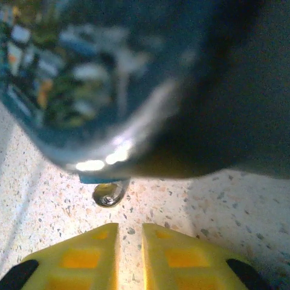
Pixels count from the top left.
> What distance is the padlock at (108, 194) from the camera at? (Unit: inches)
4.8 inches.
> How far away does the point at (193, 199) sit from the point where this was shot? (Unit: inches)
3.6 inches.
> How do the point at (210, 197) and the point at (115, 219) compare, which is closer to the camera?
The point at (210, 197).
> Roughly how far is the point at (115, 219) from the padlock at (108, 194) in the actual scene? (Unit: inches)
0.5 inches.
> If I drew a straight line from the point at (193, 199) to the point at (155, 206), how long would it be? (Unit: inches)
0.7 inches.
> Distance of the point at (130, 192) relative to the point at (210, 197)? (Unit: inches)
1.6 inches.
> Judge whether the point at (82, 189) lies more than 10 inches away from the camera.
No.
